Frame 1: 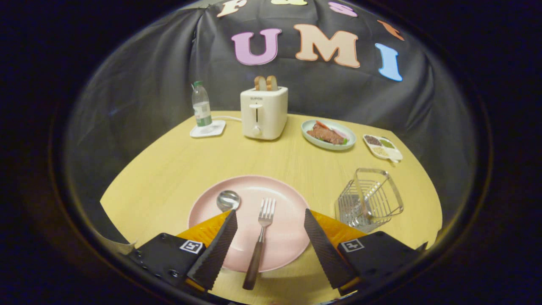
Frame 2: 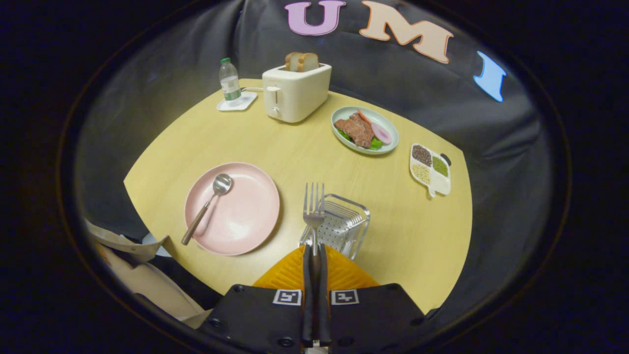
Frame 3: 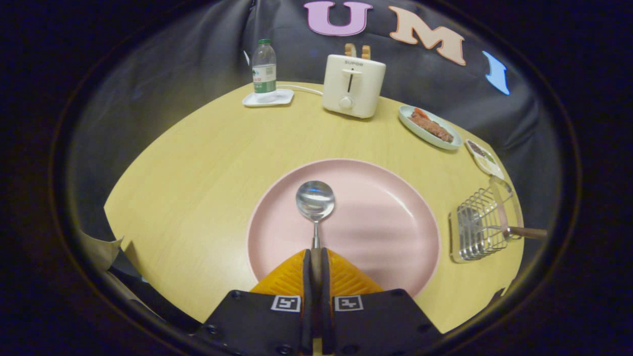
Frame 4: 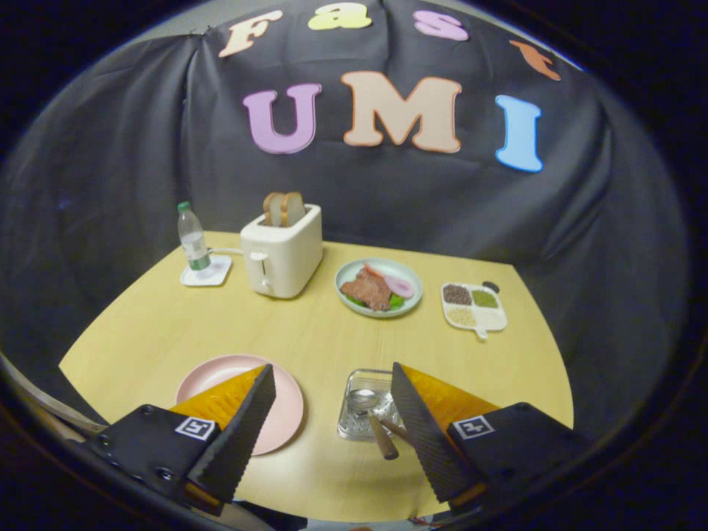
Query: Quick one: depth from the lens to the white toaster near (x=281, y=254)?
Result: ~45.4cm.
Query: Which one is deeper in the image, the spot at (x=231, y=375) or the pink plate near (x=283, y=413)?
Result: The spot at (x=231, y=375).
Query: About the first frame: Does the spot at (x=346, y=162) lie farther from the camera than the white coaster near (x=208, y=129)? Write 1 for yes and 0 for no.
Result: 0
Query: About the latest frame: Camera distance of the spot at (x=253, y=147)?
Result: ~68.6cm.
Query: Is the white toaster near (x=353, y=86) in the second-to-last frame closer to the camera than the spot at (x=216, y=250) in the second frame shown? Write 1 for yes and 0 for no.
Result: 0
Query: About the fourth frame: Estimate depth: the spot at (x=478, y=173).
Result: ~61.3cm.
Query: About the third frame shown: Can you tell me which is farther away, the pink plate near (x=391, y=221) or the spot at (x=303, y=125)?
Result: The spot at (x=303, y=125).
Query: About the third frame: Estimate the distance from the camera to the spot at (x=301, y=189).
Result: ~19.4cm.
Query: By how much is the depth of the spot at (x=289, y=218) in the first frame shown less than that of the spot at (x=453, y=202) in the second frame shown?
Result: 12.7cm.
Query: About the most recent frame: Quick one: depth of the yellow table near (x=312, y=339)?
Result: ~43.3cm.
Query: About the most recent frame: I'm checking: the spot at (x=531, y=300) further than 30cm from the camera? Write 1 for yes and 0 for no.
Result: 1
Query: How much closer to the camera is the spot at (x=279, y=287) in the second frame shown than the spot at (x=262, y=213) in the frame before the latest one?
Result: 9.0cm.
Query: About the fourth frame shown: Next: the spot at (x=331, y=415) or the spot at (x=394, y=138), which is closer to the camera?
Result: The spot at (x=331, y=415).
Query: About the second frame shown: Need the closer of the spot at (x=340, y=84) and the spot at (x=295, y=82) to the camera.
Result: The spot at (x=295, y=82).
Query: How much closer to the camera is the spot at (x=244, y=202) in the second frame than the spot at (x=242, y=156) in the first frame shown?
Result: 8.4cm.
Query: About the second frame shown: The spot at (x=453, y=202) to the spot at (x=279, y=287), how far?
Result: ~51.0cm.
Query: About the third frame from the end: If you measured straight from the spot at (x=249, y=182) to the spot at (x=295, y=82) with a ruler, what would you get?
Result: ~27.8cm.
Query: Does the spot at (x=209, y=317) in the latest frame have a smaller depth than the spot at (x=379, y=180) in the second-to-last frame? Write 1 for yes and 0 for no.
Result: 0
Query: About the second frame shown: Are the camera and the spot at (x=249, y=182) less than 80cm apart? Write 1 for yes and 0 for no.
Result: 1
